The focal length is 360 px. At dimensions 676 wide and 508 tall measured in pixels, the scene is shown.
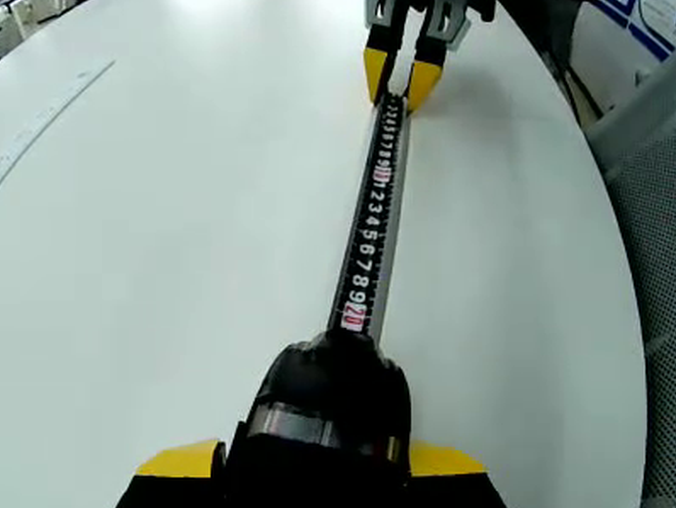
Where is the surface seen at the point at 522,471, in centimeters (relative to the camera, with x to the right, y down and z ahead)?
(9.3, 10.7, 13.8)

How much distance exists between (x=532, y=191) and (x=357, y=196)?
0.442 ft

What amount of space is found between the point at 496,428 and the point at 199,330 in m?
0.162

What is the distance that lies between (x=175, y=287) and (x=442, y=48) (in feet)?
0.860

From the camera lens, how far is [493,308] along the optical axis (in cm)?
18.8

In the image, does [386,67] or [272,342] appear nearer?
[272,342]

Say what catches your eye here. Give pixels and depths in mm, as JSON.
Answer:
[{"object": "blade", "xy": [372, 204], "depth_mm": 220}]

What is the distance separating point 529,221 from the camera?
22.4cm

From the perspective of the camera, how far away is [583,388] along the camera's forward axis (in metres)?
0.160

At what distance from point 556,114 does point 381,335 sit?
0.309 metres

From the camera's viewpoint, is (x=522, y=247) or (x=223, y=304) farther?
(x=522, y=247)

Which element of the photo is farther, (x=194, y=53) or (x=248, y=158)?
(x=194, y=53)

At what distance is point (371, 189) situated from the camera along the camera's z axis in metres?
0.228

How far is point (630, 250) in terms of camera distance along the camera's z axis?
0.222 m

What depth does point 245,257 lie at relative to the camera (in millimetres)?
203

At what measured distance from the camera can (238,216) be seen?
22.0 cm

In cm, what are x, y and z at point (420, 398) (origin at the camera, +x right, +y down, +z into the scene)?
(4.0, 6.9, 16.1)

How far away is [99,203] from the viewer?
0.754ft
